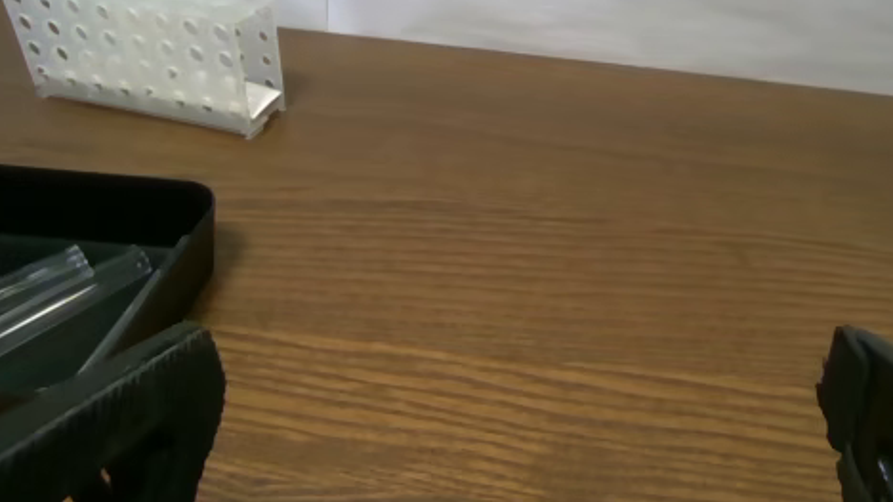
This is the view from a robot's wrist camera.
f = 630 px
Looking down the gripper's axis, the fingertips are behind the black tray at (37,210) by 20.8 centimeters.
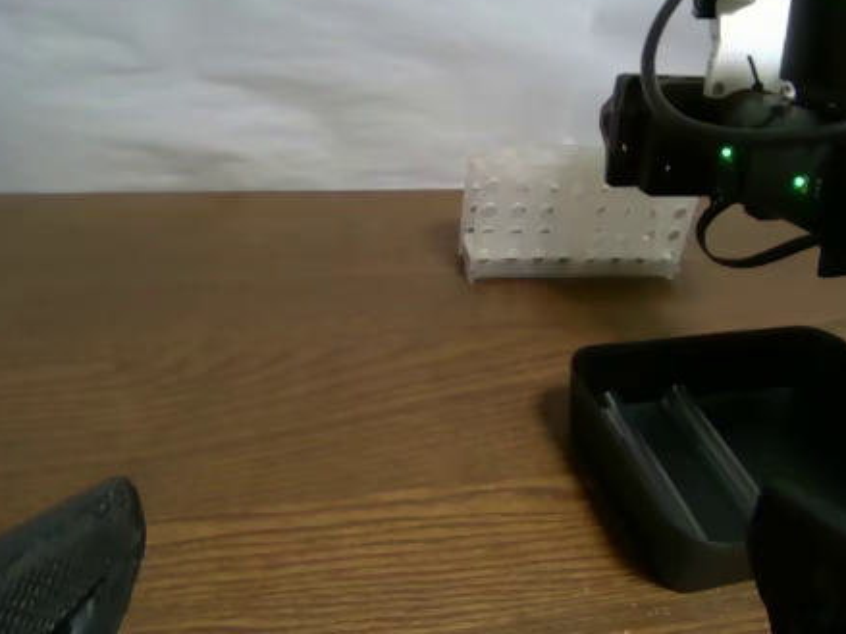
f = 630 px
Looking down the gripper's axis, the fingertips are behind the black tray at (825,428) by 24.0 centimeters.
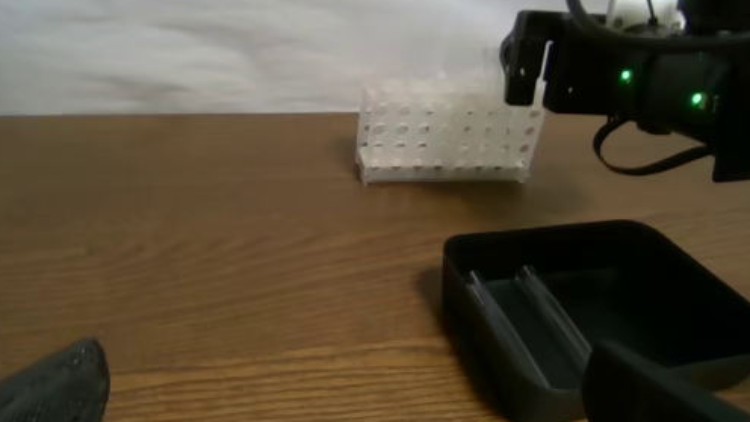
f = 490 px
Looking down the gripper's axis, the fingertips are behind the black tray at (643,300) by 24.0 centimeters.
